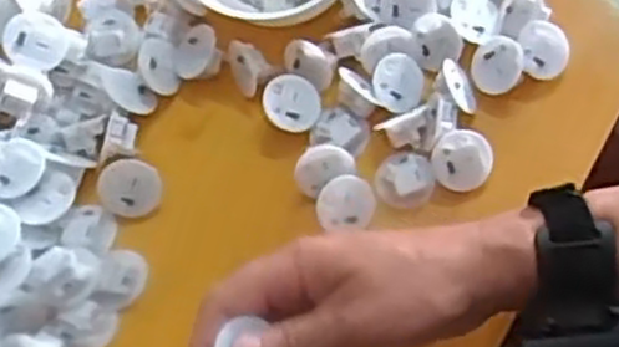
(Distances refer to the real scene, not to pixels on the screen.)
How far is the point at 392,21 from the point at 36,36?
0.199m

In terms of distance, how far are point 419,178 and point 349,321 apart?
0.121 meters

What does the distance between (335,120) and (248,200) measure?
0.067 m

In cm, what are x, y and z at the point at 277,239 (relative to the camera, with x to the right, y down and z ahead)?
(-1.7, 3.7, 54.7)

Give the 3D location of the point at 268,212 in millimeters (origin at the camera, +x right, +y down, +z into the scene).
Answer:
(-22, 21, 551)

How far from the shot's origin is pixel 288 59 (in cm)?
55.8

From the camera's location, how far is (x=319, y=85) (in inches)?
21.87

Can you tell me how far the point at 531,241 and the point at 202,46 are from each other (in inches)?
9.58

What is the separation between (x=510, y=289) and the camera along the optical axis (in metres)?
0.428

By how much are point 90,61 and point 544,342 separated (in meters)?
0.312

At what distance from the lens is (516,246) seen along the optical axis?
16.68 inches

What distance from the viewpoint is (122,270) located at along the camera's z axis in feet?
1.770

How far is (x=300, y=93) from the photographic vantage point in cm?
55.0

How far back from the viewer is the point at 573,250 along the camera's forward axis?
422mm

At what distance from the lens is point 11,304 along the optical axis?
535 mm

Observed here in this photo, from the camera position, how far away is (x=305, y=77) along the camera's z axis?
1.834 feet

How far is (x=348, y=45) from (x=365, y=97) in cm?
3.7

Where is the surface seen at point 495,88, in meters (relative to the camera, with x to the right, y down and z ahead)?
(0.105, -0.048, 0.531)
